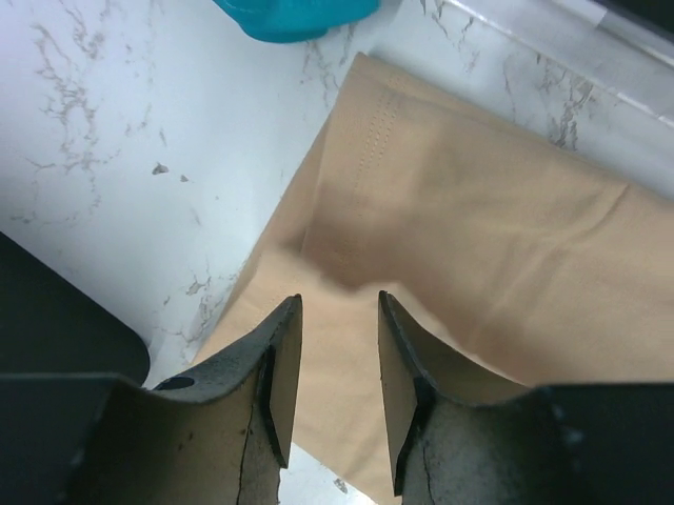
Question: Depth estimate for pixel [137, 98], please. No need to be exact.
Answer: 0.21 m

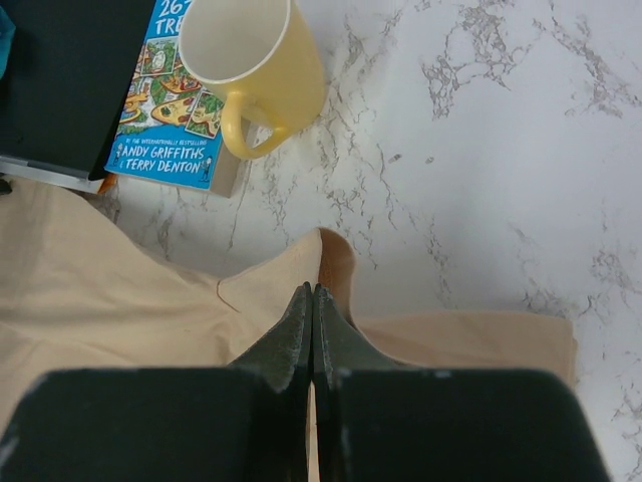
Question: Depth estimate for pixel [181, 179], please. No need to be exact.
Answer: 0.33 m

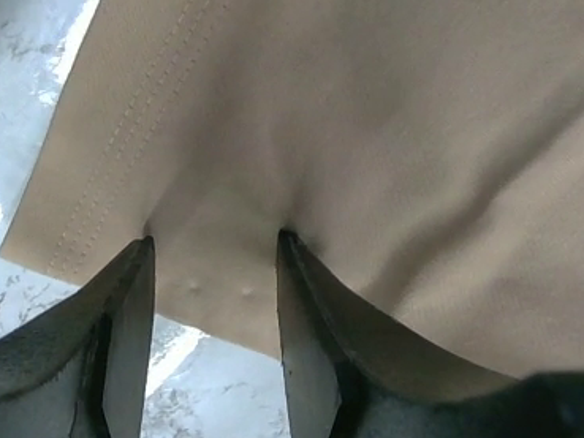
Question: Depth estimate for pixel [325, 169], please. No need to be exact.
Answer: 0.14 m

